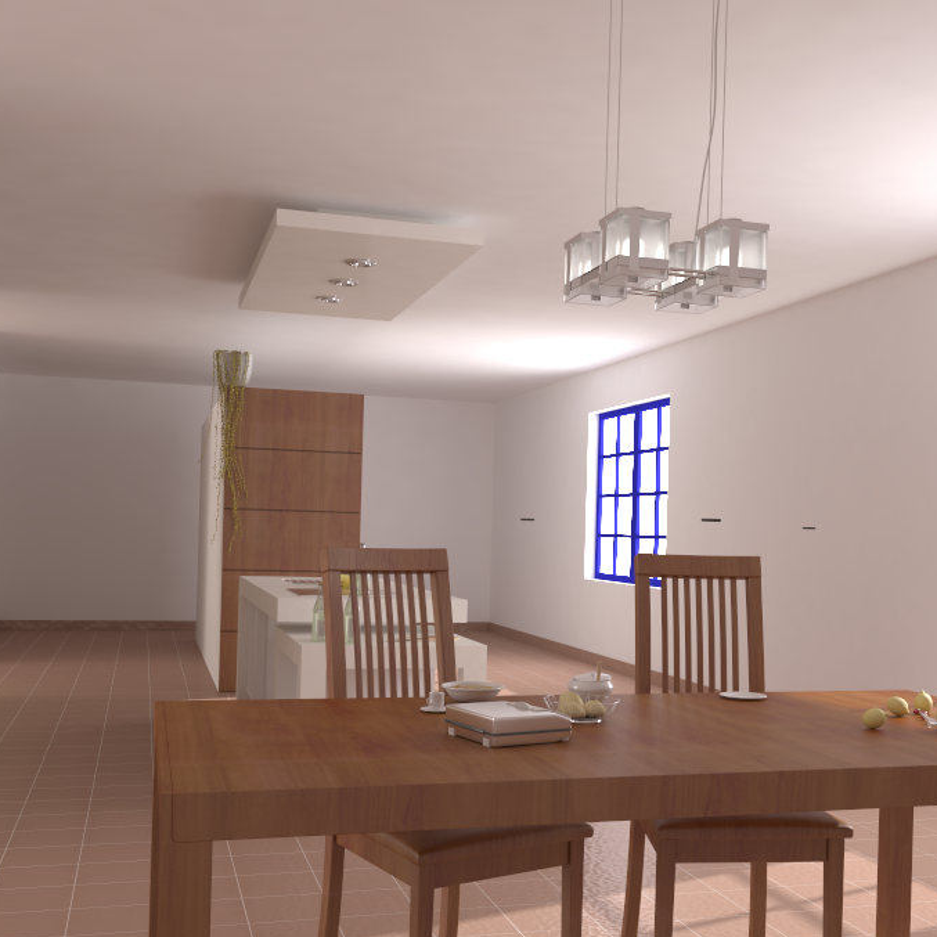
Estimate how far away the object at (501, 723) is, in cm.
221.3
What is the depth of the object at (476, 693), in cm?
264.6
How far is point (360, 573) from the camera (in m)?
5.45
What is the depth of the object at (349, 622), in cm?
486.6
